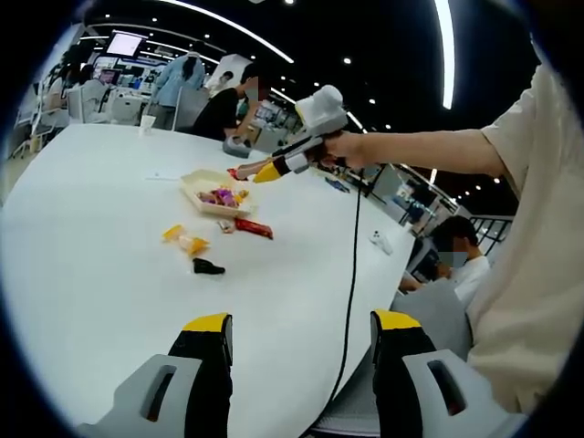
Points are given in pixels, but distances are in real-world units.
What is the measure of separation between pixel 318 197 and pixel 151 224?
78.0 centimetres

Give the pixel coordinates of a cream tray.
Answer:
(193, 185)

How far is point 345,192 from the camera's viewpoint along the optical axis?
153.4cm

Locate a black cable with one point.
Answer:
[353,283]

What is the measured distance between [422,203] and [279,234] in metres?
4.465

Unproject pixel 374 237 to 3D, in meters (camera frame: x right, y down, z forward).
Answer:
(0.330, 0.057, 0.786)

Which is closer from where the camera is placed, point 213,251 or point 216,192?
point 213,251

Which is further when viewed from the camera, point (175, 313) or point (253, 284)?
point (253, 284)

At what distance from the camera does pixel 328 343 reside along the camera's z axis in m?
0.260

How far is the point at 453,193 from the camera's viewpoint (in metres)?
4.441

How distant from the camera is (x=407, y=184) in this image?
14.787ft

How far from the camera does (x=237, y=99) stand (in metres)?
1.015

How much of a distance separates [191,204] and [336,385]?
1.443 ft

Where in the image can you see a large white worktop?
(100, 228)

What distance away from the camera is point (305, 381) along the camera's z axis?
18.8 cm

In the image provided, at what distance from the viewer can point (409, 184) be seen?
15.019 ft

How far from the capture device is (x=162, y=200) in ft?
1.125

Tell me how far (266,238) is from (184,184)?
0.231m

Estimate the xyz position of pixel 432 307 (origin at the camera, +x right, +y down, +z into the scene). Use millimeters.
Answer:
(306, 188, 333)

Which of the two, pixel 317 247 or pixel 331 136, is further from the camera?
pixel 317 247
